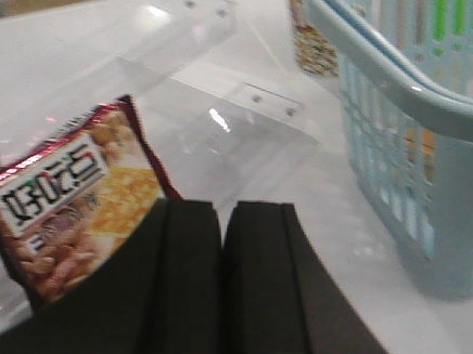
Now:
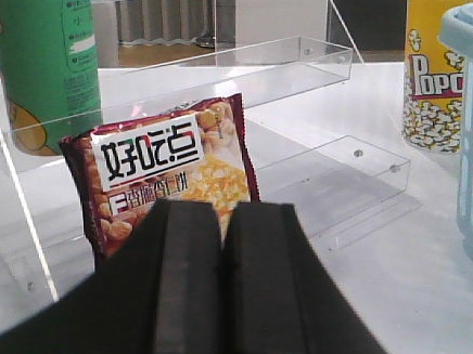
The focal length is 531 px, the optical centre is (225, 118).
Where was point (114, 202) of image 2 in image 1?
[30, 244]
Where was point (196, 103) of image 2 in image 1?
[88, 118]
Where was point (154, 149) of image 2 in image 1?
[56, 182]
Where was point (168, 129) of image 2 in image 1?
[65, 157]
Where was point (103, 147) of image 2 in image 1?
[3, 197]
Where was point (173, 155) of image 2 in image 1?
[76, 180]
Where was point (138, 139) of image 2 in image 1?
[37, 178]
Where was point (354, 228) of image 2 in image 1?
[262, 183]
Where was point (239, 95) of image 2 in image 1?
[129, 97]
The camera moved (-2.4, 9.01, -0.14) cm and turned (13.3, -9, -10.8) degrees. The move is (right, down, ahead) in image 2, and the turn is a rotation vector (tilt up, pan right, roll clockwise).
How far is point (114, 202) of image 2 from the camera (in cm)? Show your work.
Match in image 1: (30, 244)
Lens distortion: small
With the camera's turn undone = (30, 244) rotated by (-13.3, 9, 10.8) degrees = (77, 340)
Parallax in y = 340 - 202 = 138 px
Pixels from centre = 340 - 118 = 222 px
Depth = (focal length × move down - pixels from centre × move ahead) / parallax = (531 × 9.01 - 222 × (-0.14)) / 138 = (4784.31 - (-31.08)) / 138 = 4815.39 / 138 = 34.9 cm
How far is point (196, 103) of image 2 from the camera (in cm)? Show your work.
Match in image 1: (88, 118)
Lens distortion: small
With the camera's turn undone = (88, 118) rotated by (-13.3, 9, 10.8) degrees = (163, 223)
Parallax in y = 223 - 103 = 120 px
Pixels from centre = 223 - 118 = 105 px
Depth = (focal length × move down - pixels from centre × move ahead) / parallax = (531 × 9.01 - 105 × (-0.14)) / 120 = (4784.31 - (-14.7)) / 120 = 4799.01 / 120 = 40.0 cm
